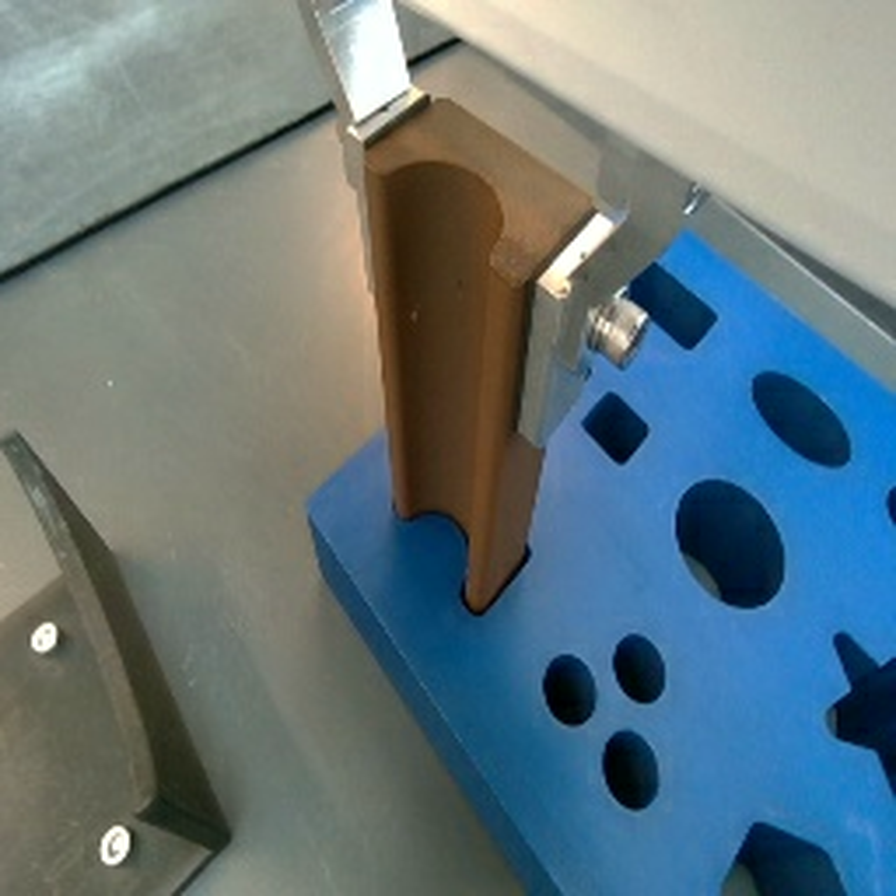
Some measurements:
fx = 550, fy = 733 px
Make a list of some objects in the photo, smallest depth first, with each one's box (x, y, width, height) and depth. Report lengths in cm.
1. blue board with holes: [312, 234, 584, 662], 18.4 cm
2. black plastic part: [0, 434, 228, 462], 21.3 cm

